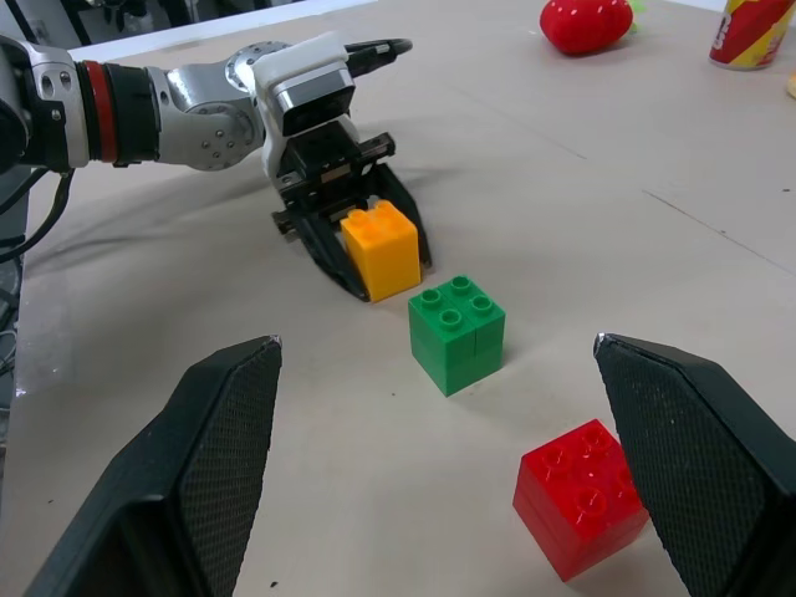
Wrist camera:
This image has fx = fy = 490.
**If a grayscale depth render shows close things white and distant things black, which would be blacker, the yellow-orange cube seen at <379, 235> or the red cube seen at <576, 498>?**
The yellow-orange cube.

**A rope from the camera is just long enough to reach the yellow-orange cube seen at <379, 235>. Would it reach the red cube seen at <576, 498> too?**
Yes.

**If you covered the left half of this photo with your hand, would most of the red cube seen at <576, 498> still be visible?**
Yes.

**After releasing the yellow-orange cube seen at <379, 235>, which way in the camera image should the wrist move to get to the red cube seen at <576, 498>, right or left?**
Right.

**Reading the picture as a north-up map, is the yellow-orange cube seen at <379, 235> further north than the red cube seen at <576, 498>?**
Yes.

